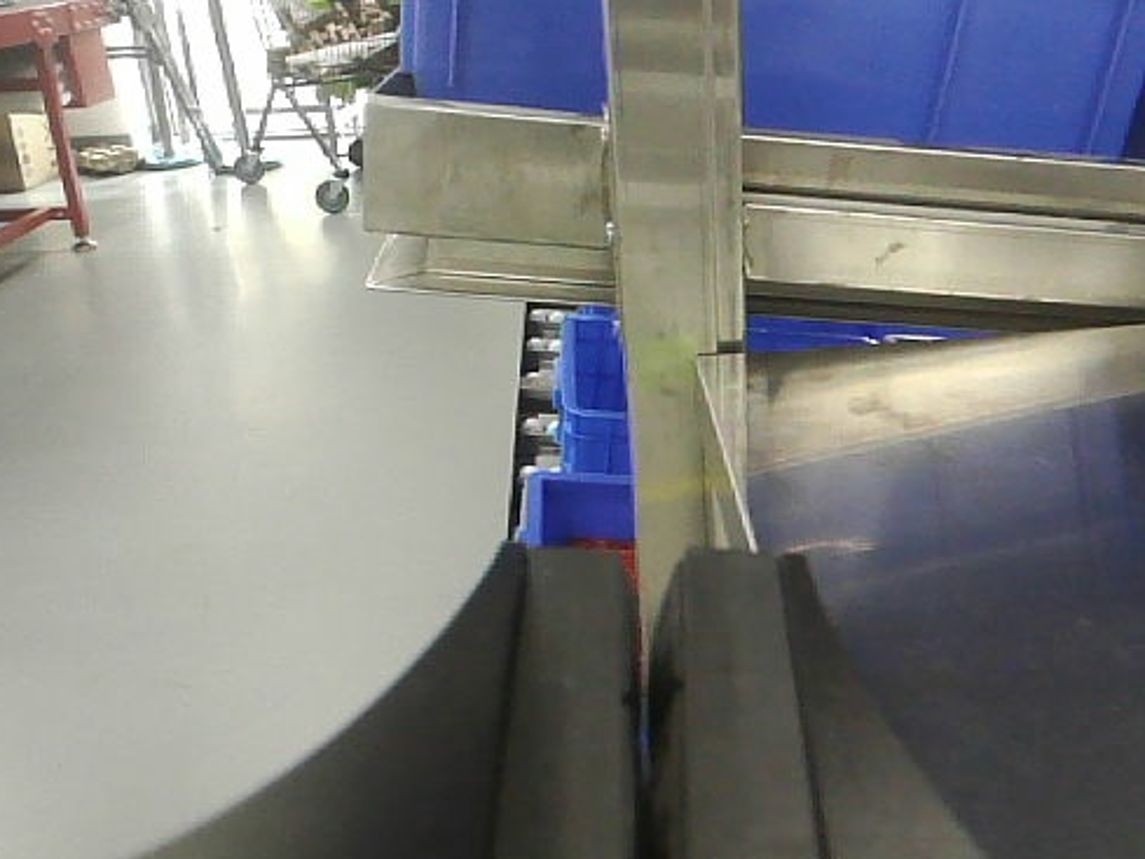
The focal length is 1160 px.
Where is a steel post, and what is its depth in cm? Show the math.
Pixel: (670, 216)
Opposite edges: (615, 259), (741, 256)
Size in the image = √((741 - 615)² + (259 - 256)²) = 126 px
Real size ≈ 6.1 cm
Depth = focal length × real size / size in the image = 1160 × 6.1 / 126 = 56.2 cm
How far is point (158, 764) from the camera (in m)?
1.397
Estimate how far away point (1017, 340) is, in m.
0.562
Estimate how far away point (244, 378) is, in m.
2.550
